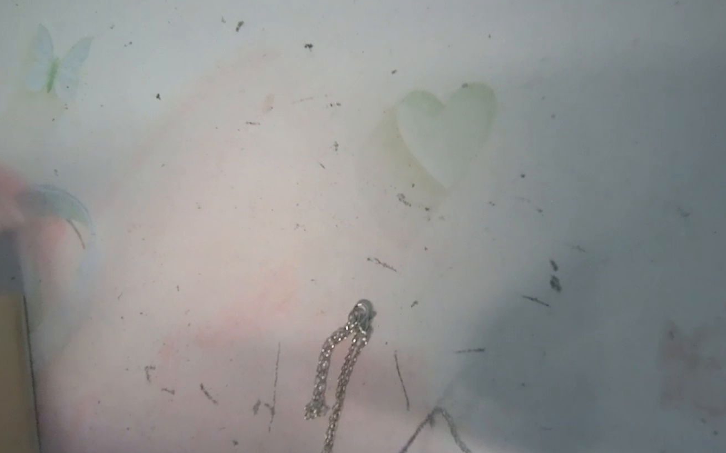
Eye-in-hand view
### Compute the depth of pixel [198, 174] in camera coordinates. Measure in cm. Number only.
16.4

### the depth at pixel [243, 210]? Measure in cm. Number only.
15.4

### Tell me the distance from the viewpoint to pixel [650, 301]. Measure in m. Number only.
0.103

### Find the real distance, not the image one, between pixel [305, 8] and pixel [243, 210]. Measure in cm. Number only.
7.8

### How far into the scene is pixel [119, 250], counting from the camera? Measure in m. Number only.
0.174

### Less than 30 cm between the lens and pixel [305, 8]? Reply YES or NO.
YES

